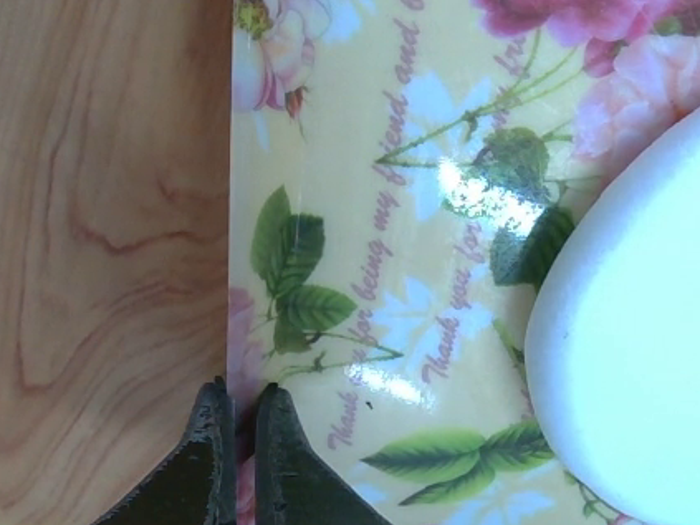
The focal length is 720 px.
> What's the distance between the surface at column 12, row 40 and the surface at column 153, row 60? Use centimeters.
2.4 cm
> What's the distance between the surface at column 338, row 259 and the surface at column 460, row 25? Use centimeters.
4.5 cm
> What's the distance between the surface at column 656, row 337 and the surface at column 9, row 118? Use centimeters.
12.3 cm
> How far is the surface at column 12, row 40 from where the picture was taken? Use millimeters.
118 mm
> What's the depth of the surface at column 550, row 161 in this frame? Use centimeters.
13.0 cm
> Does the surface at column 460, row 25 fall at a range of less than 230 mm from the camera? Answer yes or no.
yes
